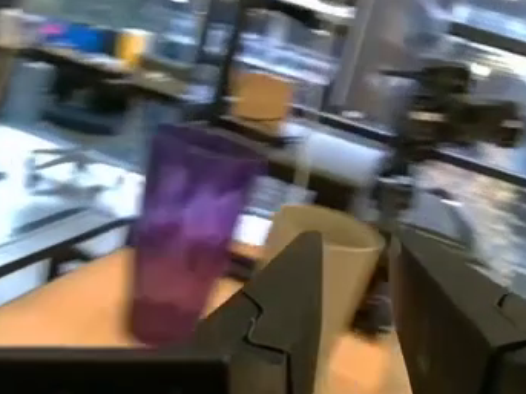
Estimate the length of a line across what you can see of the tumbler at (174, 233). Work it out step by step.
Real size: about 7.1 cm
Edge pixels: (135, 219), (228, 254)
Apparent size = sqrt((228 - 135)^2 + (254 - 219)^2) = 99 px
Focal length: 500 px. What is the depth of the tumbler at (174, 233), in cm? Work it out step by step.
Distance = focal length * real size / apparent size = 500 * 7.1 / 99 = 35.9 cm
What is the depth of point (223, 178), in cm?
33.6
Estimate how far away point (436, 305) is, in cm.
7.4
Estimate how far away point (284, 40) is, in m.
3.07
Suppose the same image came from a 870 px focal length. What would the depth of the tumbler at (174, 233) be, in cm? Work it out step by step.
Distance = focal length * real size / apparent size = 870 * 7.1 / 99 = 62.4 cm
